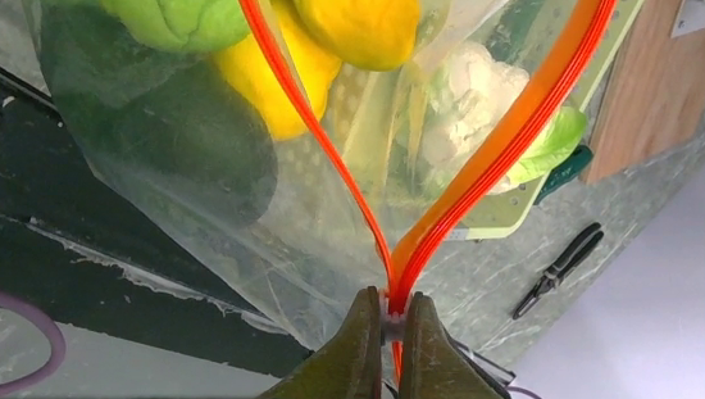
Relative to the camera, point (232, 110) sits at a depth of 0.21 m.
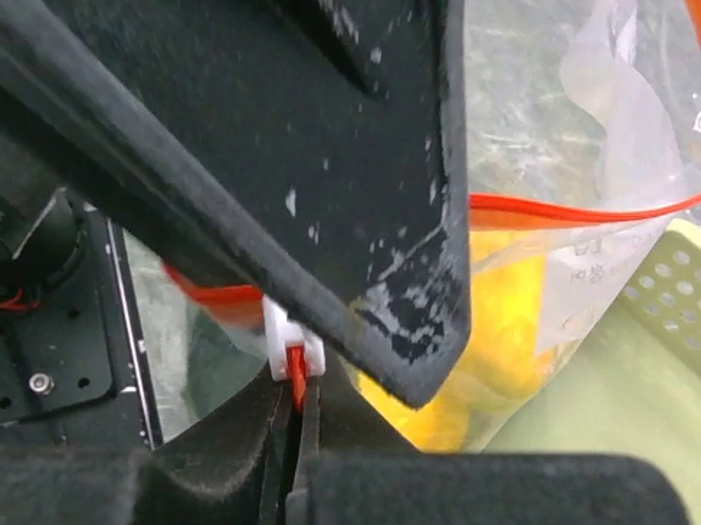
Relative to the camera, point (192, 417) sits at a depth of 0.34 m.
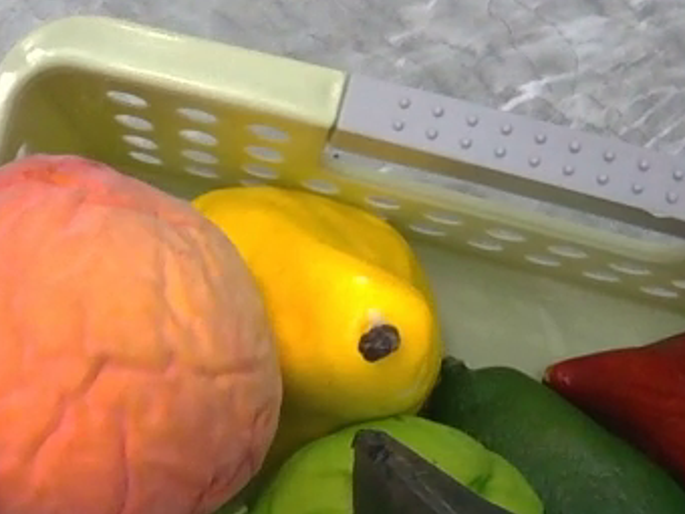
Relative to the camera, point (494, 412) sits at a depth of 0.21 m.
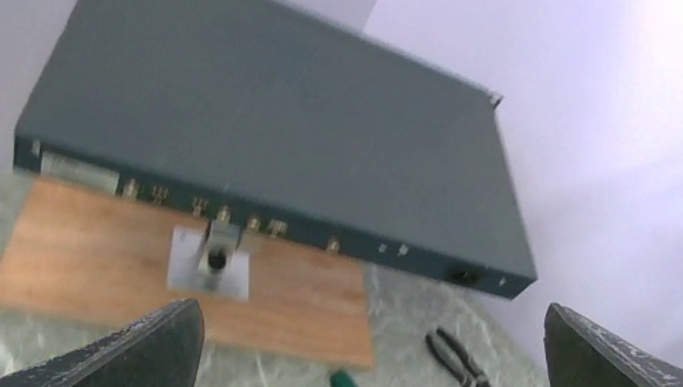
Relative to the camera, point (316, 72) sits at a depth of 0.60 m.
